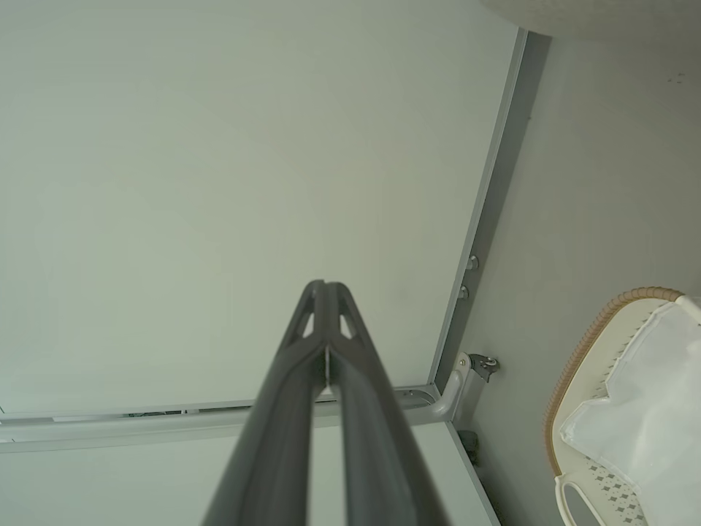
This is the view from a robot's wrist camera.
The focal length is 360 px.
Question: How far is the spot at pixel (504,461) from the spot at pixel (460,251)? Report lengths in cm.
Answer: 53.6 cm.

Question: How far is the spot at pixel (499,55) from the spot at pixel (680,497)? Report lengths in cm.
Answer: 72.2 cm.

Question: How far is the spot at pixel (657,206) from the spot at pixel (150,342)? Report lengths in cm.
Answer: 103.0 cm.

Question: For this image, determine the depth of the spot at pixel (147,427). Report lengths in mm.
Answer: 902 mm.

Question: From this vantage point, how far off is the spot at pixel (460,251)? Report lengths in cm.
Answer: 90.6 cm.

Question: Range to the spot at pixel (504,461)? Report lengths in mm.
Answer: 889 mm.

